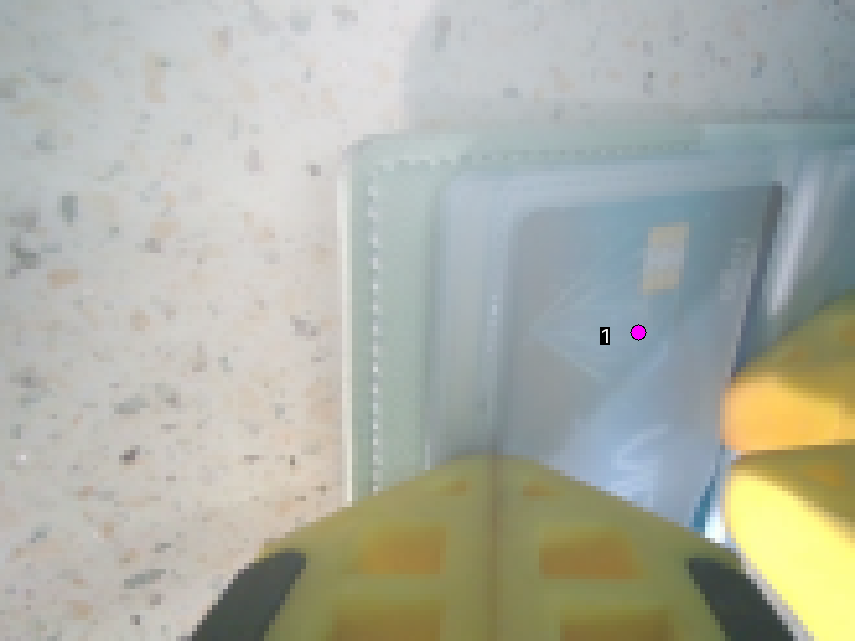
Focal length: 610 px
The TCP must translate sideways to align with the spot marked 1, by 24 mm right.
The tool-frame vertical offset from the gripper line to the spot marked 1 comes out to 17 mm up.
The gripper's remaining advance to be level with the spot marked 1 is 19 mm.
